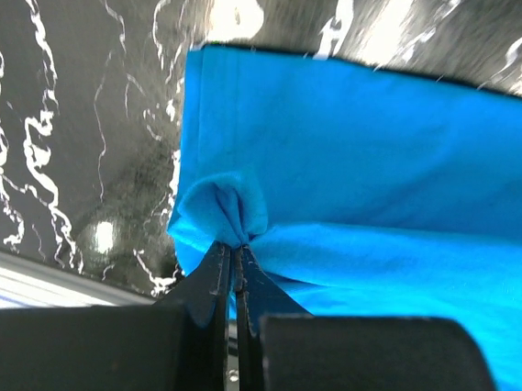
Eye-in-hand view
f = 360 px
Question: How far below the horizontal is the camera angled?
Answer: 52°

